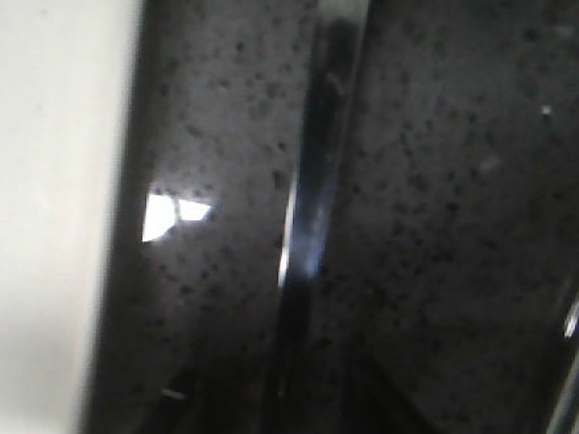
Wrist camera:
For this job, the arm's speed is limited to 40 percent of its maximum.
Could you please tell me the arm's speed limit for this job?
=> The arm's speed limit is 40 percent of its maximum.
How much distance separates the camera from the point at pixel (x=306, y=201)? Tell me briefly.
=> Estimated at 0.116 m.
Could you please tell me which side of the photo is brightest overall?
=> The left side of the photo is the brightest.
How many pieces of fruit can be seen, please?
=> There are no pieces of fruit in view.
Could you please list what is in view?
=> There is a dark speckled surface, a narrow shiny strip running across it, a broad pale band, and part of another shiny edge.
